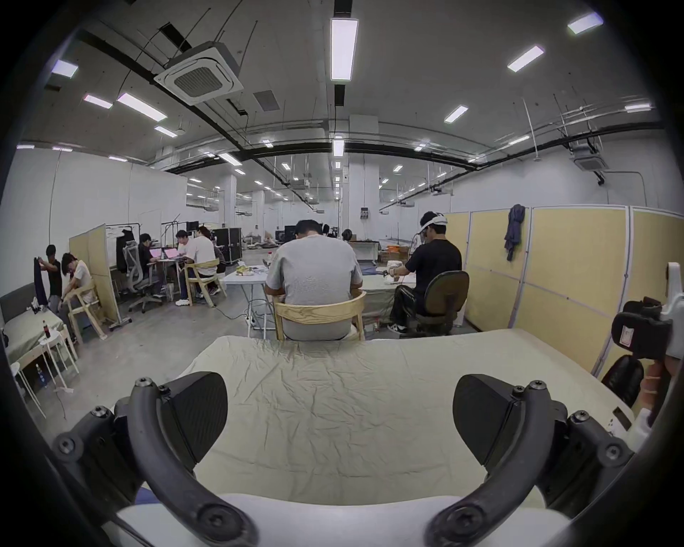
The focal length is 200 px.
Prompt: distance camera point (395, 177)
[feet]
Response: 24.7 feet

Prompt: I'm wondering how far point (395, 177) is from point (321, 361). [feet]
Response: 27.1 feet

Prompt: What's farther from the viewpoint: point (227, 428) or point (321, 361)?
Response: point (321, 361)

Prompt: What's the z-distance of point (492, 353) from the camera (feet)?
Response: 2.7 feet

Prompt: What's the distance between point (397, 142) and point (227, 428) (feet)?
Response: 24.9 feet

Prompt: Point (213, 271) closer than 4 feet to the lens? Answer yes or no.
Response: no

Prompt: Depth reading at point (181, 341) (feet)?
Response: 5.3 feet

